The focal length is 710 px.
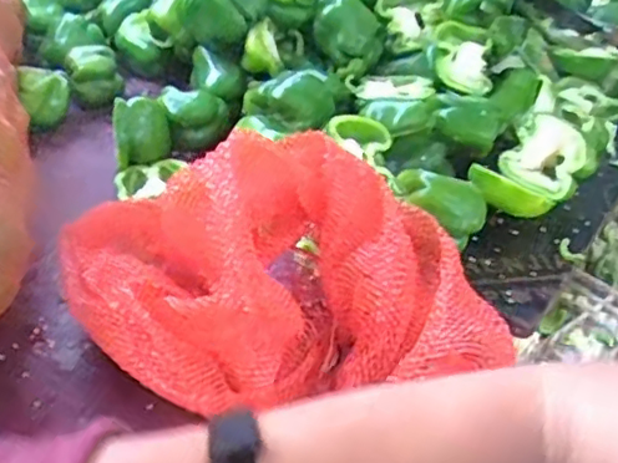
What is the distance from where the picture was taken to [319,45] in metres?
0.96

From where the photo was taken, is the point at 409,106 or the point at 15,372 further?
the point at 409,106

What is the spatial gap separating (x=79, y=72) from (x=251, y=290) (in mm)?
548

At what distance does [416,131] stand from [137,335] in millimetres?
451

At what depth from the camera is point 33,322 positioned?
632mm

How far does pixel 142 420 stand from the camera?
0.56 metres

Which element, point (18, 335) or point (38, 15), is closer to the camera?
point (18, 335)

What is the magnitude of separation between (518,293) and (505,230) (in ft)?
0.35

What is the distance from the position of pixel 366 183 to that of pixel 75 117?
0.47 metres

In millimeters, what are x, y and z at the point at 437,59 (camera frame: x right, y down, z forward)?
(170, -228, 952)

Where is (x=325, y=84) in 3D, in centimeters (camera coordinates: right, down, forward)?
(2.0, -17.9, 86.8)

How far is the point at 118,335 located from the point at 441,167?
464 mm

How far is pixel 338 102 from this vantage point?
0.91 metres

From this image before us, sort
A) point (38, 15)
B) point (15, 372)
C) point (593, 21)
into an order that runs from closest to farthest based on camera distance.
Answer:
point (15, 372) < point (38, 15) < point (593, 21)

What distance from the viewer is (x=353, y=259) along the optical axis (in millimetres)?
595

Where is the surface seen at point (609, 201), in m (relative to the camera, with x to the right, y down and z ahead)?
(0.358, -0.036, 0.866)

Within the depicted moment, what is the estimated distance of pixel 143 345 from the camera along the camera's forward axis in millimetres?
527

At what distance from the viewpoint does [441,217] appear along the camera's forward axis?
69.8cm

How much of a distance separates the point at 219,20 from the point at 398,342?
502 millimetres

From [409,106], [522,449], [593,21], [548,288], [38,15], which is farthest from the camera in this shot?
[593,21]

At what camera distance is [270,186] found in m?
0.60

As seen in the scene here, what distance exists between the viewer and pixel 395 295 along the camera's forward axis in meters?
0.56

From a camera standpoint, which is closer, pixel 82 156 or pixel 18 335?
pixel 18 335
